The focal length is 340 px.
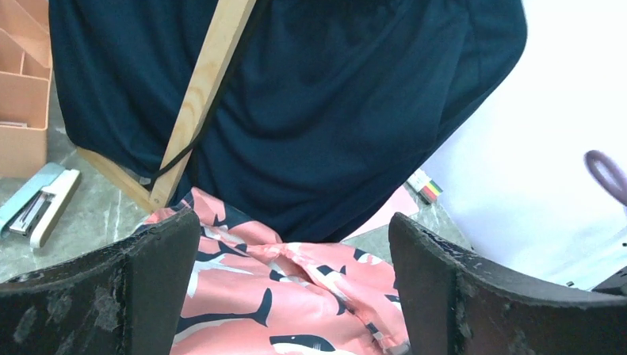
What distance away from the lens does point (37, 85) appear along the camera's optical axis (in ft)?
1.313

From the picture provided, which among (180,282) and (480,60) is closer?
(180,282)

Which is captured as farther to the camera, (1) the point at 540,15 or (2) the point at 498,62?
(1) the point at 540,15

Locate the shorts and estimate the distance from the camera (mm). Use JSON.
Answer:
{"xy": [289, 292], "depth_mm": 355}

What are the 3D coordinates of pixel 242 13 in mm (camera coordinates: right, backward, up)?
(-55, -263, 128)

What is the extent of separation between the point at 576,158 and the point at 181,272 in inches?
33.31

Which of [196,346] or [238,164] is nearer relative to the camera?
[196,346]

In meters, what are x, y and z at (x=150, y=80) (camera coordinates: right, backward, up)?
(-0.165, -0.341, 0.098)

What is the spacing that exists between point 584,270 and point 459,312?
0.846 meters

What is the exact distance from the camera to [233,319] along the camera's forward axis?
31.5cm

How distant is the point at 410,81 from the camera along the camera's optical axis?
0.316 meters

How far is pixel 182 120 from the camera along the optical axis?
1.130 ft

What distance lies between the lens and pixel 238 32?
277 millimetres

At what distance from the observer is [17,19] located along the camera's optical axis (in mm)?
466

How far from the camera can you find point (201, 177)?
1.374ft

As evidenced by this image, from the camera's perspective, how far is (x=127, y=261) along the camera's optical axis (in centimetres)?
8.9

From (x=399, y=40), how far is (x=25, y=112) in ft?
1.498

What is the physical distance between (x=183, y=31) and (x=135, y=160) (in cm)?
16.7
